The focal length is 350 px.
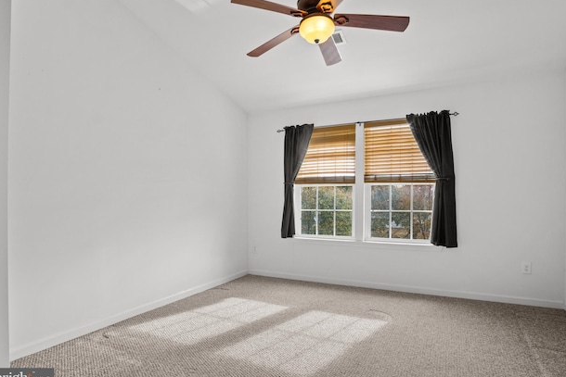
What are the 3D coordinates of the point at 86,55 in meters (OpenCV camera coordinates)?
(-1.68, -1.15, 3.01)

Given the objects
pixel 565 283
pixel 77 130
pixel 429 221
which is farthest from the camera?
pixel 429 221

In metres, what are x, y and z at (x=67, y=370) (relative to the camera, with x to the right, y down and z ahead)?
(-1.42, 1.21, 2.30)

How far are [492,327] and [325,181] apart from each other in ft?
8.13

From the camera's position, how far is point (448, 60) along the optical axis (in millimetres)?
3521

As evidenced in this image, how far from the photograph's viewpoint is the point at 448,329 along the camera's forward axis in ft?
9.80

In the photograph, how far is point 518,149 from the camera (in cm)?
364

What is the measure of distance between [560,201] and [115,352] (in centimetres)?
428

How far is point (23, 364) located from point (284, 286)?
8.93ft

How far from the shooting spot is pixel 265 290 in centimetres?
427

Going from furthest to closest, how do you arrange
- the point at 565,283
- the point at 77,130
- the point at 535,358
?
the point at 565,283, the point at 77,130, the point at 535,358

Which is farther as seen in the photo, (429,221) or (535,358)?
(429,221)

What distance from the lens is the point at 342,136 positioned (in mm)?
4595

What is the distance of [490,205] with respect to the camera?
3764 mm

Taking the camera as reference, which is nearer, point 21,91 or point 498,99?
point 21,91

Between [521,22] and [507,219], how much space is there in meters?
1.94

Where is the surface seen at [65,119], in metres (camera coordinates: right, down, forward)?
(-1.75, -0.55, 2.83)

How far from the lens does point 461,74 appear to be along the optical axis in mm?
3713

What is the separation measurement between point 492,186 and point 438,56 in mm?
1517

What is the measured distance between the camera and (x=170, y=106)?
151 inches

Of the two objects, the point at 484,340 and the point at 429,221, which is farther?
the point at 429,221

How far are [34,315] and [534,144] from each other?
476 cm

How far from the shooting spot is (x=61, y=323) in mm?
2762
